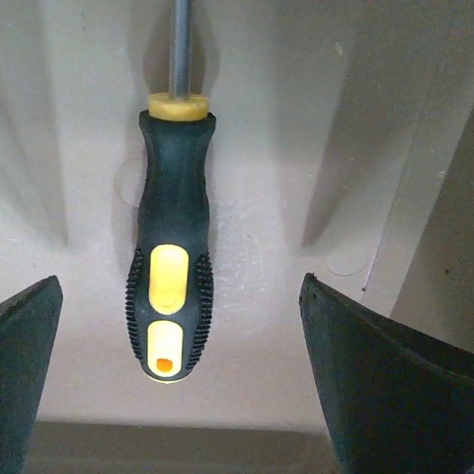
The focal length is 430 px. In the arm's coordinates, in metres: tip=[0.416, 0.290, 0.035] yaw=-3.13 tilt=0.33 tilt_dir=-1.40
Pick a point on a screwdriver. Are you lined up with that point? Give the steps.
Screwdriver: at (172, 248)
Where the gripper would land: (179, 285)
Offset right in the picture ≈ -0.002 m
Offset up in the picture ≈ 0.022 m
Picture right, in the arm's axes = (cos(yaw), sin(yaw)) = (cos(-3.13), sin(-3.13)) = (-1.000, -0.012)
Picture up, in the arm's axes = (-sin(yaw), cos(yaw)) = (0.012, -1.000)
Move = offset right × picture right + offset up × picture up = -0.002 × (-1.000, -0.012) + 0.022 × (0.012, -1.000) = (0.002, -0.022) m
Goal = tip + move = (0.416, 0.290) + (0.002, -0.022) = (0.418, 0.268) m
Length of the move = √(0.002² + (-0.022)²) = 0.022 m
Lined up (within 0.02 m)? 0.022 ≥ 0.02, so no
